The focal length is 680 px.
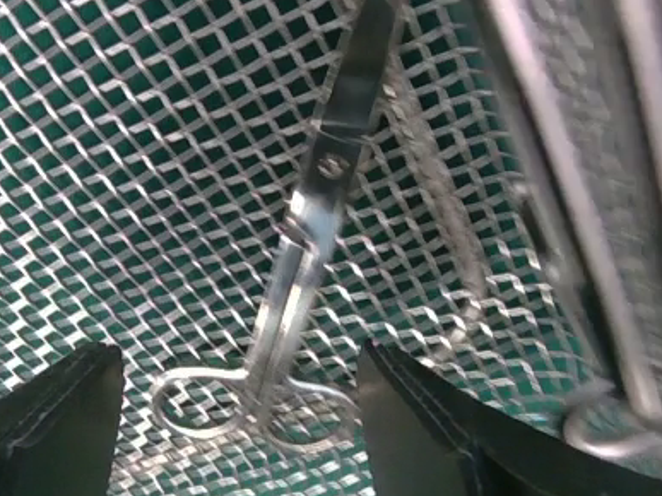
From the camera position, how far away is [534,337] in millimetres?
165

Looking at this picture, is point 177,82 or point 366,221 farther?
point 366,221

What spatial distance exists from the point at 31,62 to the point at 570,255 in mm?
114

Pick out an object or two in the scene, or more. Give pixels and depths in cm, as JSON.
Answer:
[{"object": "scissors", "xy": [315, 199], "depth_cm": 13.9}]

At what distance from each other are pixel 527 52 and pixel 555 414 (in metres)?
0.100

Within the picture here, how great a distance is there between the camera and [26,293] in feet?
0.487

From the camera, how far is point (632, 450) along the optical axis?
184 mm

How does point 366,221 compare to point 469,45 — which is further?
point 366,221

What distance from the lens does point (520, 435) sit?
3.70 inches

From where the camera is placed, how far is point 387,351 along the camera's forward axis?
0.138m

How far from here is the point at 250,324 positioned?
0.158 metres

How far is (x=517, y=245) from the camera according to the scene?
0.492 ft

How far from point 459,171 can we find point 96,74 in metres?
0.072

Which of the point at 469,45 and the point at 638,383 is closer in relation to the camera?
the point at 469,45

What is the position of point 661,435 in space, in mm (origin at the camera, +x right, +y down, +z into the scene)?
(83, 47, 180)

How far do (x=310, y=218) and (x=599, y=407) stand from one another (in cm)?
9.4

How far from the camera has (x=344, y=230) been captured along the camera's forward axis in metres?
0.144

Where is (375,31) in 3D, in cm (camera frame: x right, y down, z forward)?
(0.7, -3.7, 12.0)
